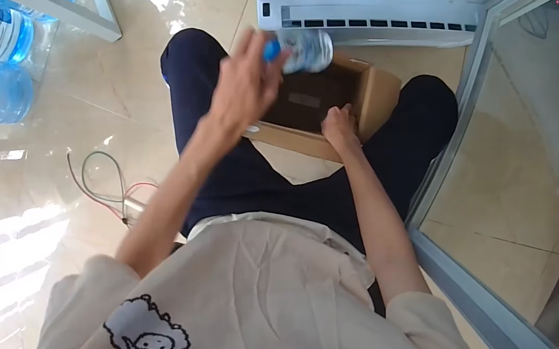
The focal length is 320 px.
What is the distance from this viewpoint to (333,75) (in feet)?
3.360

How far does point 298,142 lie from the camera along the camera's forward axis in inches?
24.77

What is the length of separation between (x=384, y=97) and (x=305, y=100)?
1.304ft

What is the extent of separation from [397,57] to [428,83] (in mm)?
147

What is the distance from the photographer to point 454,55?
1.068 meters

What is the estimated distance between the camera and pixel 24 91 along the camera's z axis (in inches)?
38.67

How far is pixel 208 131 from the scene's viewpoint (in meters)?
0.400

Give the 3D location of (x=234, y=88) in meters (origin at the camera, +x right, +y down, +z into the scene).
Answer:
(-0.055, -0.103, 0.375)

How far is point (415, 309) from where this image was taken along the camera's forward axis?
0.316m

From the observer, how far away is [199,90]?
23.11 inches

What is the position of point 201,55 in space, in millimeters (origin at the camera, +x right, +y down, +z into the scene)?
(-150, -227, 574)

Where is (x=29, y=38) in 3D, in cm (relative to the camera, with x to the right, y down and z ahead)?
(-110.1, -55.7, 99.6)

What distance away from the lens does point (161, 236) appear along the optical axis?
40.0 centimetres

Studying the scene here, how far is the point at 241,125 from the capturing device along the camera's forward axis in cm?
39.7
